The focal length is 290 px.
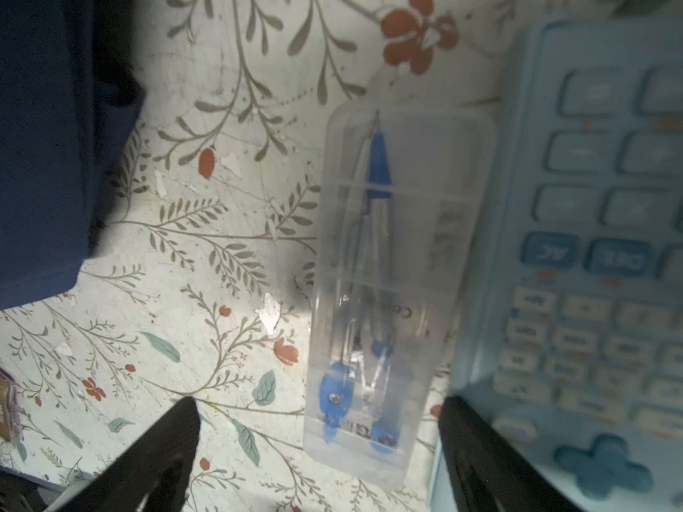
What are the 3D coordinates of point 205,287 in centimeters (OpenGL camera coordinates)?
(-6.2, -1.3, -12.7)

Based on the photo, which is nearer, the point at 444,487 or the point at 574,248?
the point at 574,248

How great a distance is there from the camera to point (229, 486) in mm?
174

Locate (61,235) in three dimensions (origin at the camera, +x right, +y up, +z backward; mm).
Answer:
(-107, 7, -104)

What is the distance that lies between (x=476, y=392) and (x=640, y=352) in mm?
41

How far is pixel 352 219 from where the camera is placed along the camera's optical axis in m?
0.094

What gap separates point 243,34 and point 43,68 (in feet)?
0.183

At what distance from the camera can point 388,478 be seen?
0.122 meters

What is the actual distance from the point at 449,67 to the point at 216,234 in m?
0.098

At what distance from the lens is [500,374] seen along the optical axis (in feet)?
0.291

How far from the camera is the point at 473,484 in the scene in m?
0.087

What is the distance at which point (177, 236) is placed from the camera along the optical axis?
0.122 meters

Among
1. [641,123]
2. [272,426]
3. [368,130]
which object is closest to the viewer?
[641,123]

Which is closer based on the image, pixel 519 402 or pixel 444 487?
pixel 519 402

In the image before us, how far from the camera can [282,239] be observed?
0.110m

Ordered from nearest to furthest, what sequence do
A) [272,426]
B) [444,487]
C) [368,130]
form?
[368,130] → [444,487] → [272,426]

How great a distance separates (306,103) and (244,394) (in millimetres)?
128

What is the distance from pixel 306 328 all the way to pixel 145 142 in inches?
3.78

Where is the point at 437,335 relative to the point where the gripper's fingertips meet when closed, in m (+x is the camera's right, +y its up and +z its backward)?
(0.036, 0.025, -0.001)

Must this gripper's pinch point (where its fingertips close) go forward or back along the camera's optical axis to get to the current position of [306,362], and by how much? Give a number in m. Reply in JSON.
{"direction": "forward", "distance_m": 0.031}

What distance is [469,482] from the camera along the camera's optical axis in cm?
8.8

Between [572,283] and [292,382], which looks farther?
[292,382]

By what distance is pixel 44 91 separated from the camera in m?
0.076

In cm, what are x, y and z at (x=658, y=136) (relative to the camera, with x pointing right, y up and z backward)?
(6.7, 2.4, -6.4)

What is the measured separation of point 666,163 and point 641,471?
0.077 m

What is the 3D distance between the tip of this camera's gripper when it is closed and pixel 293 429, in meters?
0.058

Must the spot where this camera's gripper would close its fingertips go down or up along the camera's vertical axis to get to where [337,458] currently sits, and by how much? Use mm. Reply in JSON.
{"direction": "down", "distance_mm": 32}
